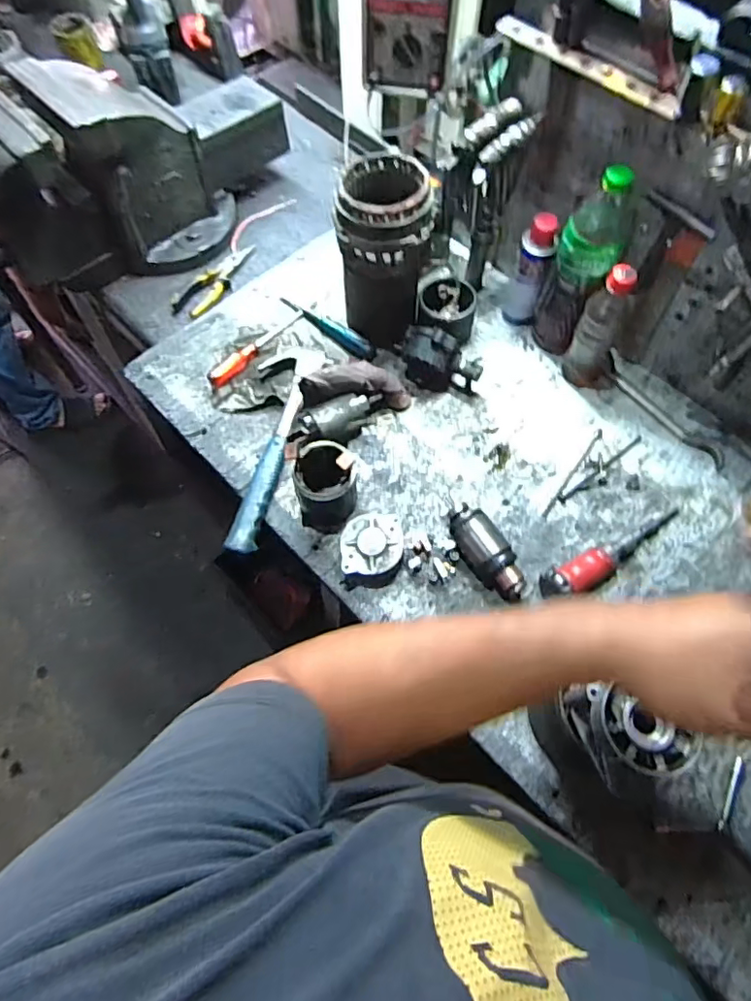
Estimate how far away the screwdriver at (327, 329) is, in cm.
90.6
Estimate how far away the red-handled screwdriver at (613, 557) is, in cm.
71.7
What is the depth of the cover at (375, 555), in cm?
72.0
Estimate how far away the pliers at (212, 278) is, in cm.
98.1
